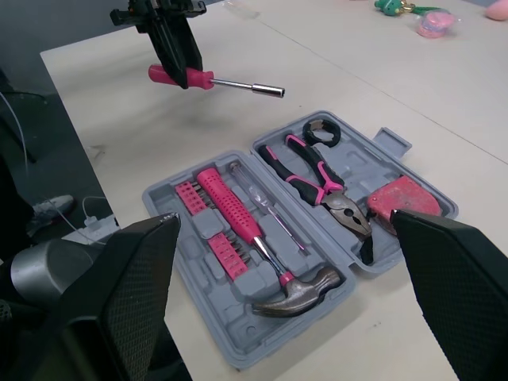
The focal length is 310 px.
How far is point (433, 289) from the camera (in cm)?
8.0
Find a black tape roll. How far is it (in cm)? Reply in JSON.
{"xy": [316, 125], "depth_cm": 39.9}
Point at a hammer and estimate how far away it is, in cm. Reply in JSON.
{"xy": [304, 295], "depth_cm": 25.2}
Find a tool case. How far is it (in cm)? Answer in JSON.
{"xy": [246, 336], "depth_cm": 24.3}
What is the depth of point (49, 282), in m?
0.358
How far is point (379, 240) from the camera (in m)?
0.290
